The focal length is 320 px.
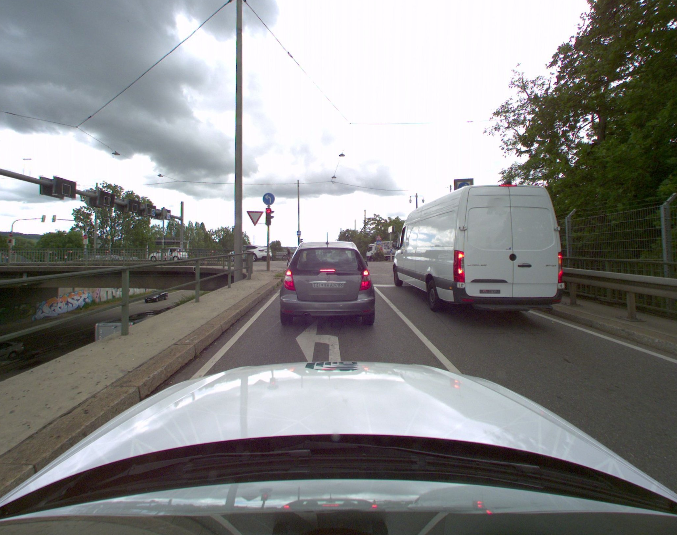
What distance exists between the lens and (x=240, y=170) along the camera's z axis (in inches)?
468

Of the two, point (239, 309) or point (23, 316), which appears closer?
point (239, 309)

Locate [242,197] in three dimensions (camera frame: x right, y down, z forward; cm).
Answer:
(-373, -271, 1211)

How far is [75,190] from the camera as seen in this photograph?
909 inches

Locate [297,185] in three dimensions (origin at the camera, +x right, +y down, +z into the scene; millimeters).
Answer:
(-6052, -12038, 46156)

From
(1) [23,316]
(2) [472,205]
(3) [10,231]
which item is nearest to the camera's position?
(2) [472,205]

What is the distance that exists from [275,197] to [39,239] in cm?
6643

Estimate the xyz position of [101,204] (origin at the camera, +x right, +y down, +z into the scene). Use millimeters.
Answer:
(-19761, -5167, 25568)

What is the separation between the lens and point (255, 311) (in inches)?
275

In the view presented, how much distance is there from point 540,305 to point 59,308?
52388 millimetres

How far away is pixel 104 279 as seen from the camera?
18352 millimetres

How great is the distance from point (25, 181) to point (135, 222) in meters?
62.6

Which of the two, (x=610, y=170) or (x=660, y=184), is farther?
(x=610, y=170)

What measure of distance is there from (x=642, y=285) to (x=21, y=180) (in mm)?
28881

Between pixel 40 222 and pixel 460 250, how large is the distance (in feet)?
192

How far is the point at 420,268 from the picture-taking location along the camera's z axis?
8.36 m

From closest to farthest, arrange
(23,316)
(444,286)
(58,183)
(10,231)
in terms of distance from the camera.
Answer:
1. (444,286)
2. (58,183)
3. (23,316)
4. (10,231)

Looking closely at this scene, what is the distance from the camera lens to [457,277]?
5.86 meters

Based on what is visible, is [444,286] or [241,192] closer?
[444,286]

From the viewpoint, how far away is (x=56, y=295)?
128 ft

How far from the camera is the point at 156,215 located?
117 feet

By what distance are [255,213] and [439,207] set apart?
1054cm

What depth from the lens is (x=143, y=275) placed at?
715 inches
